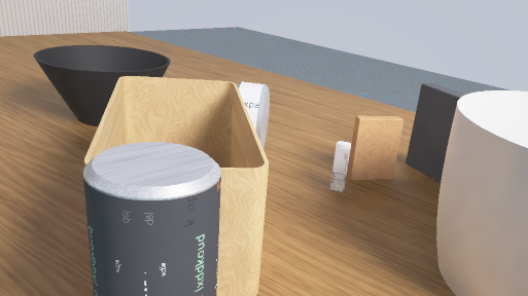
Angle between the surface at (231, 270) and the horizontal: 90°
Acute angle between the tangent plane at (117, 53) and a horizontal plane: 63°
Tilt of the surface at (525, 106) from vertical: 0°
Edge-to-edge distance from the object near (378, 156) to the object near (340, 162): 1.1 inches
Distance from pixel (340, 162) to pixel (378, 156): 2.4 inches
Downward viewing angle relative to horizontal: 20°
